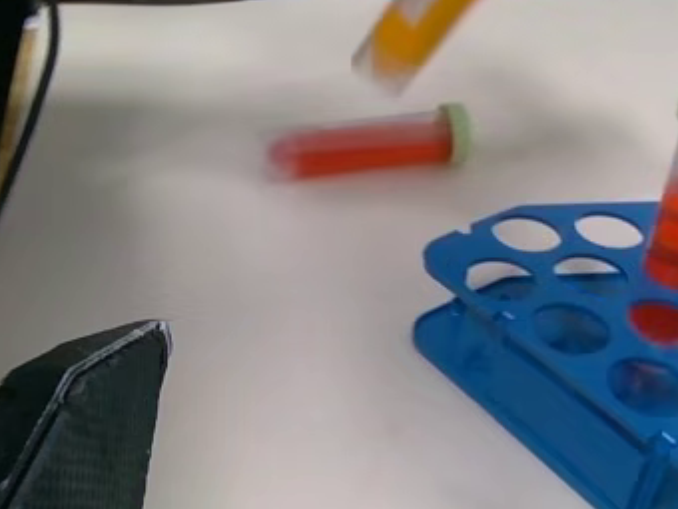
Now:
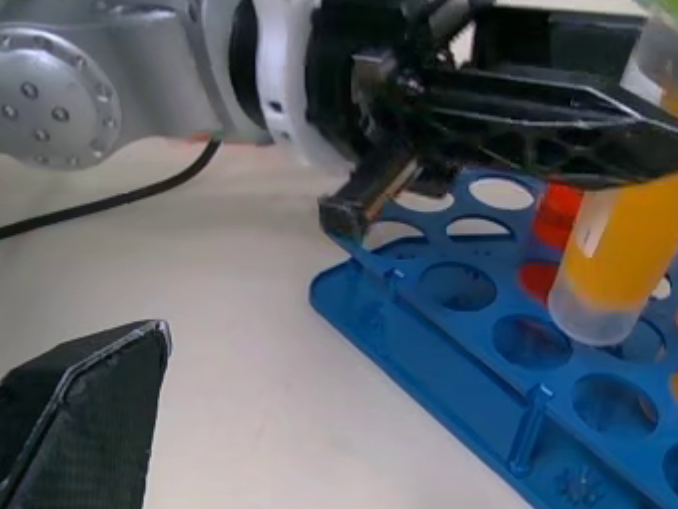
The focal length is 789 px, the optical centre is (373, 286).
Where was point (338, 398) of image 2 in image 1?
[444, 442]
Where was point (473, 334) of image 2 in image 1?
[587, 377]
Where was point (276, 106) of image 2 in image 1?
moved
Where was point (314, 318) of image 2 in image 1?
[417, 361]
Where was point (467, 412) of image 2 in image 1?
[580, 458]
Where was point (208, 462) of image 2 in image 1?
[315, 506]
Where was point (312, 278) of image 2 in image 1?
[415, 319]
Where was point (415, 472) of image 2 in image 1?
out of view
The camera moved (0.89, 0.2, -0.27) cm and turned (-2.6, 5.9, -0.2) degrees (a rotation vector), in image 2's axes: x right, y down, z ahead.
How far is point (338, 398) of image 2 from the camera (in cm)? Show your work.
In image 1: (444, 442)
Lens distortion: small
Without the rotation = (444, 442) rotated by (2.6, -5.9, 0.2) degrees = (362, 405)
Parallax in x = 362 − 338 = 24 px
Pixels from centre = 362 − 373 = -11 px
Depth = (focal length × move right − pixels from centre × move ahead) ÷ parallax = (789 × 0.89 − (-11) × (-0.27)) ÷ 24 = (702.21 − 2.97) ÷ 24 = 699.24 ÷ 24 = 29.1 cm
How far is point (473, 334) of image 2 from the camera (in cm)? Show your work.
In image 1: (587, 377)
Lens distortion: small
Without the rotation = (587, 377) rotated by (2.6, -5.9, 0.2) degrees = (501, 340)
Parallax in x = 501 − 473 = 28 px
Pixels from centre = 501 − 373 = 128 px
Depth = (focal length × move right − pixels from centre × move ahead) ÷ parallax = (789 × 0.89 − 128 × (-0.27)) ÷ 28 = (702.21 − (-34.56)) ÷ 28 = 736.77 ÷ 28 = 26.3 cm
